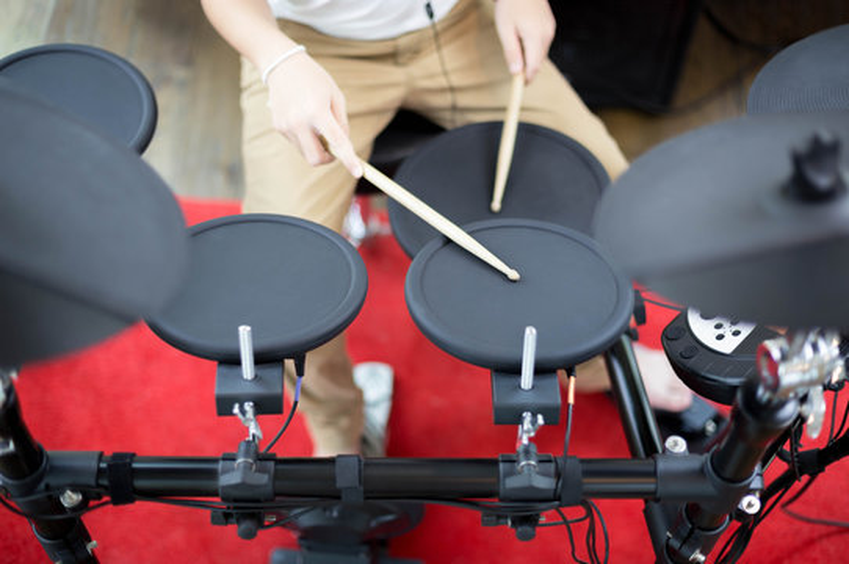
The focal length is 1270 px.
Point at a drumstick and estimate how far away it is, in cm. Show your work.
Position in the image: (429, 215)
Endpoints: (320, 137), (517, 278)
Size in the image = sqrt((517 - 320)^2 + (278 - 137)^2) = 242 px
Real size: about 24.2 cm
Depth = focal length * real size / size in the image = 1270 * 24.2 / 242 = 127.0 cm
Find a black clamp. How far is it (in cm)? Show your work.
Position in the image: (121, 478)
Endpoints: (119, 453), (122, 503)
Size in the image = sqrt((122 - 119)^2 + (503 - 453)^2) = 50 px
Real size: about 5.0 cm
Depth = focal length * real size / size in the image = 1270 * 5.0 / 50 = 127.0 cm
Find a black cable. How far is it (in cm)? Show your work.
Position in the image: (569, 412)
Endpoints: (564, 466), (572, 367)
Size in the image = sqrt((572 - 564)^2 + (466 - 367)^2) = 99 px
Real size: about 9.6 cm
Depth = focal length * real size / size in the image = 1270 * 9.6 / 99 = 123.2 cm
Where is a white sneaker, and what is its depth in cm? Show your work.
Position in the image: (375, 404)
Endpoints: (375, 362), (375, 456)
Size in the image = 456 - 362 = 94 px
Real size: about 13.0 cm
Depth = focal length * real size / size in the image = 1270 * 13.0 / 94 = 175.6 cm
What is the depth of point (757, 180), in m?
1.020
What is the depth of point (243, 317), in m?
1.203
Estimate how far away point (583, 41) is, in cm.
231.7
